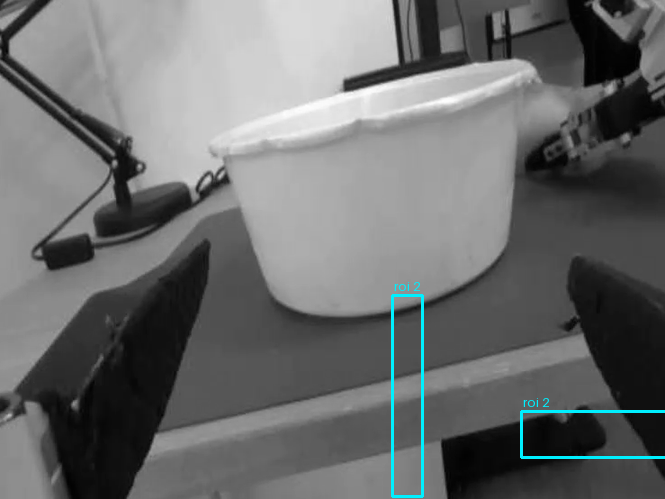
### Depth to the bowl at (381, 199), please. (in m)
0.244

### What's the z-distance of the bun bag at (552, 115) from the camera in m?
0.400

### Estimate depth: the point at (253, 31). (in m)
0.815

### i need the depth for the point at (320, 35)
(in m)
0.813

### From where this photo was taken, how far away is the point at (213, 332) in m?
0.317

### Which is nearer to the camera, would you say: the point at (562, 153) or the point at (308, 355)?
point at (308, 355)

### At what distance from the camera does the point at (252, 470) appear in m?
0.235

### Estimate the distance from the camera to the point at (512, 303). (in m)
0.258

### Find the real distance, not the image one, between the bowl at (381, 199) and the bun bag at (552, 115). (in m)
0.248

